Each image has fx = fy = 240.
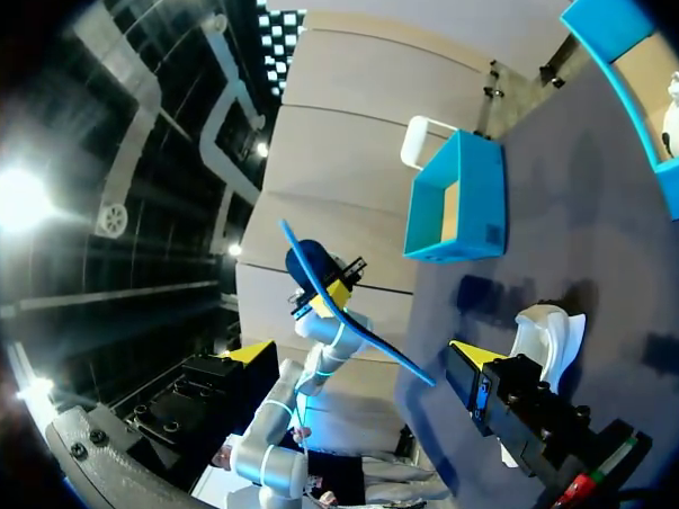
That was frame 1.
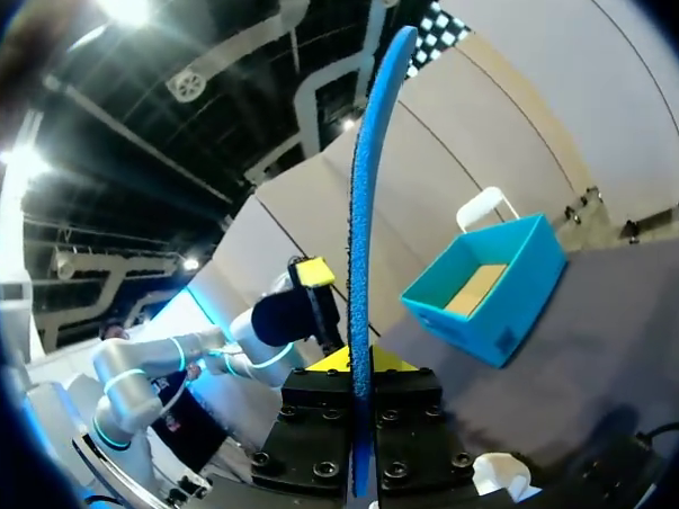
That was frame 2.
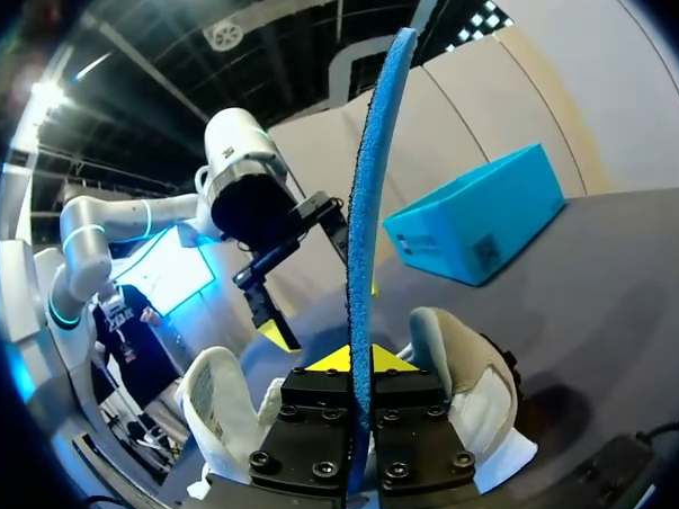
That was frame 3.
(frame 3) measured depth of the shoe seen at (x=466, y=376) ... 0.08 metres.
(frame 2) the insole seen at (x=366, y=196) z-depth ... 0.08 metres.
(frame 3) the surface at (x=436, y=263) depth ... 0.43 metres.
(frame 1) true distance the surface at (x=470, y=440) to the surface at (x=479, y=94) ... 2.53 metres.
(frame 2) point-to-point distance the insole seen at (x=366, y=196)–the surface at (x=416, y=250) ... 1.94 metres.
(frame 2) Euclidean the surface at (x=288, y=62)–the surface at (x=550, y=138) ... 4.30 metres.
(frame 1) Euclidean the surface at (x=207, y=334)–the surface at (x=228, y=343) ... 0.94 metres.
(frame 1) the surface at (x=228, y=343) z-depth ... 6.34 metres.
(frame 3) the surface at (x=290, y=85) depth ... 4.17 metres.
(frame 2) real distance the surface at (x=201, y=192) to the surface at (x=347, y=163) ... 4.54 metres.
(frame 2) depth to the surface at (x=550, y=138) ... 1.26 metres.
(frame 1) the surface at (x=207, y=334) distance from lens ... 5.61 metres.
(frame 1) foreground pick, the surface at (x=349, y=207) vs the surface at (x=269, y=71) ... The surface at (x=349, y=207).
